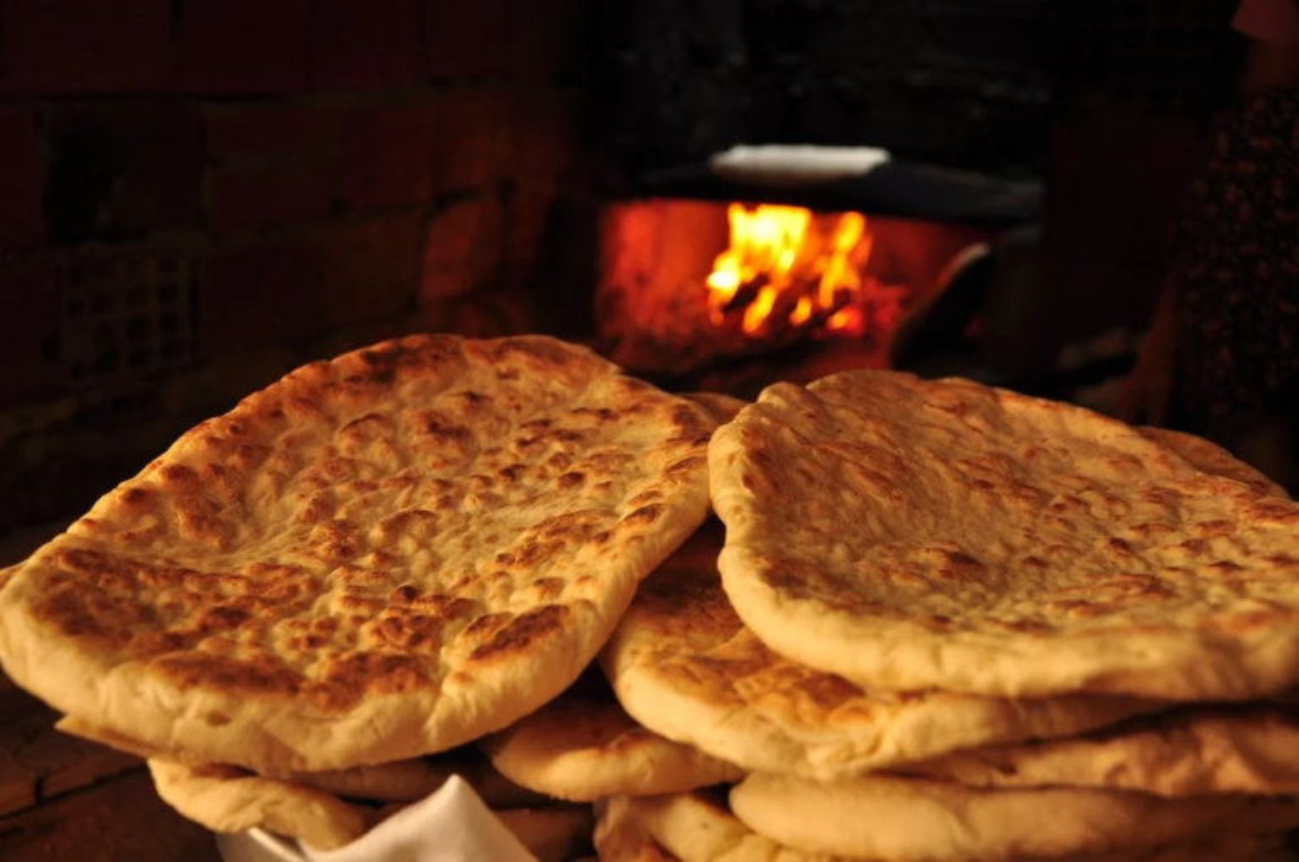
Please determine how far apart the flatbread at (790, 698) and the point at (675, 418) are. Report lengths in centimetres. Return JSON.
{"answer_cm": 16.6}
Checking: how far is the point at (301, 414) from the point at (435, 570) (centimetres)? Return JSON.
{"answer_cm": 11.8}
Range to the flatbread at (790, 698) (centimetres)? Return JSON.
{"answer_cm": 91.9}
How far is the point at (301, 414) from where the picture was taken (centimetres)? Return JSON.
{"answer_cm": 103.5}
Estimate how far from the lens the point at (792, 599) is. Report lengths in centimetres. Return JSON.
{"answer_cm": 92.2}
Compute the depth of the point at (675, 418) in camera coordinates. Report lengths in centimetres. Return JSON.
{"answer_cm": 102.1}
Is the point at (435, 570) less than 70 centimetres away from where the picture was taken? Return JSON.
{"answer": false}
